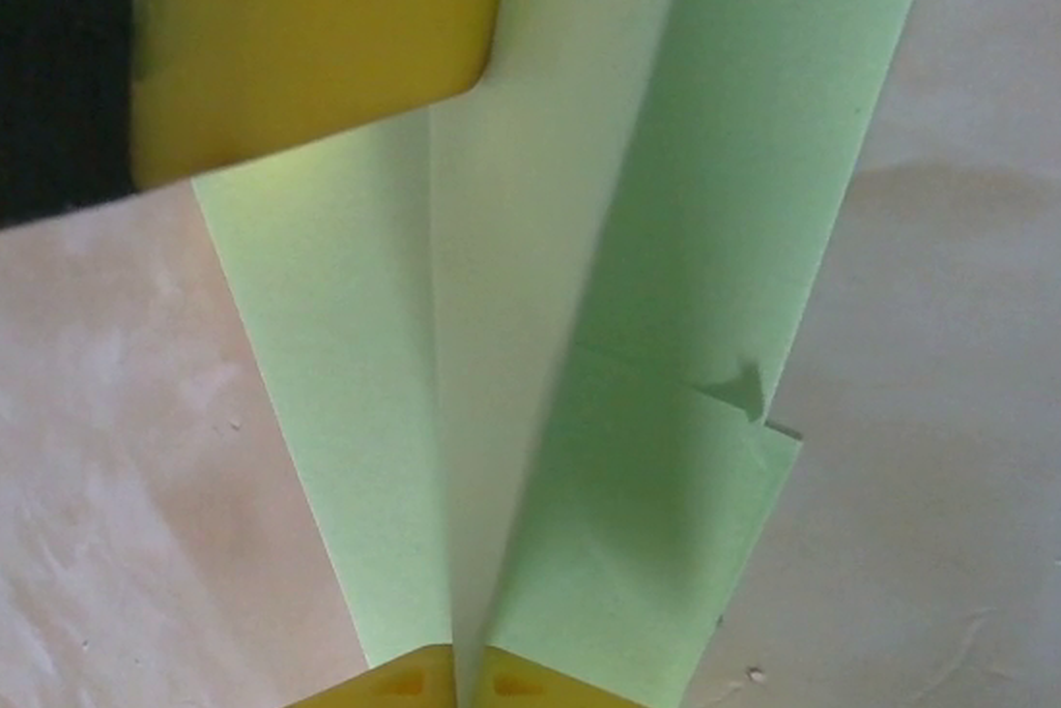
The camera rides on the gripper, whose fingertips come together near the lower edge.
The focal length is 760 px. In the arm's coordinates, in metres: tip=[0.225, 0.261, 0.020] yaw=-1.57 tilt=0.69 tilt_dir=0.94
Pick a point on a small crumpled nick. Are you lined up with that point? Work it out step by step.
Small crumpled nick: at (739, 391)
Where the gripper would land, going straight down: (499, 658)
Offset right in the picture ≈ 0.031 m
Offset up in the picture ≈ 0.036 m
Picture right, in the arm's axes = (cos(yaw), sin(yaw)) = (cos(-1.57), sin(-1.57)) = (0.001, -1.000)
Picture up, in the arm's axes = (-sin(yaw), cos(yaw)) = (1.000, 0.001)
Move = offset right × picture right + offset up × picture up = 0.031 × (0.001, -1.000) + 0.036 × (1.000, 0.001) = (0.036, -0.031) m
New position = tip + move = (0.225, 0.261) + (0.036, -0.031) = (0.261, 0.230) m
Length of the move = √(0.036² + (-0.031)²) = 0.048 m
Lined up (within 0.02 m)? 0.048 ≥ 0.02, so no
